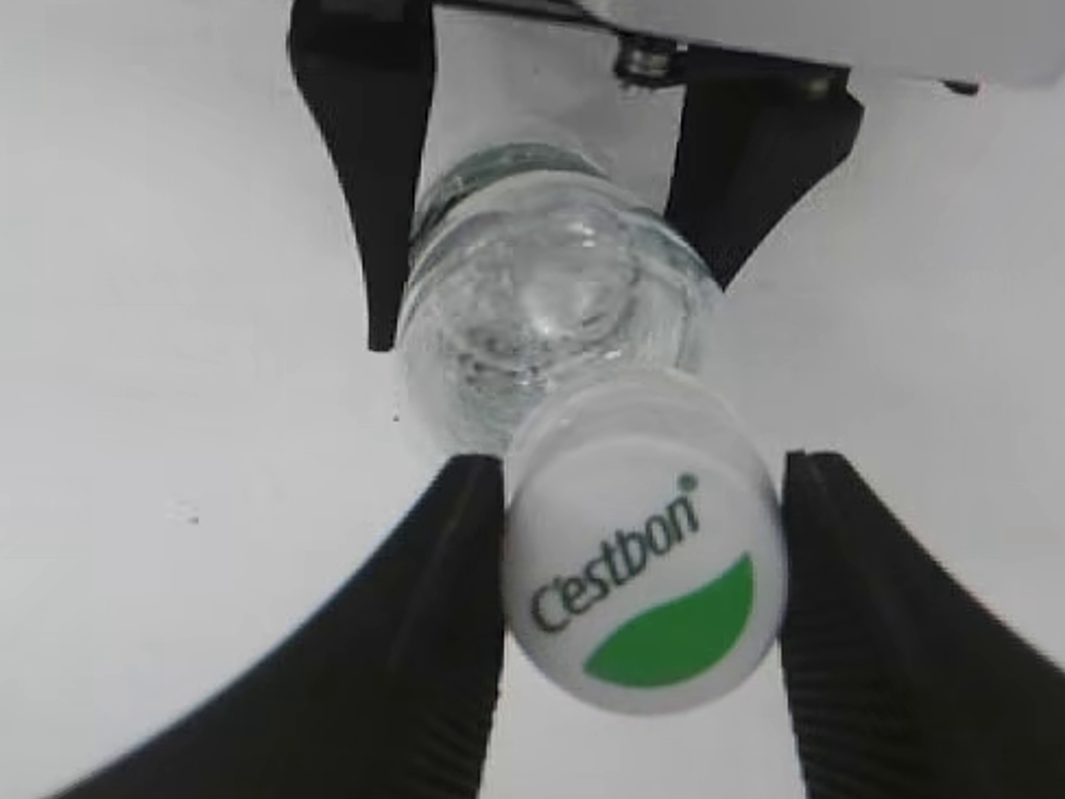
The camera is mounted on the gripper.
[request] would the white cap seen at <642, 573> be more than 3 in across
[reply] no
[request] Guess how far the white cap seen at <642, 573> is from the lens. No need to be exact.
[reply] It's about 10 cm away.
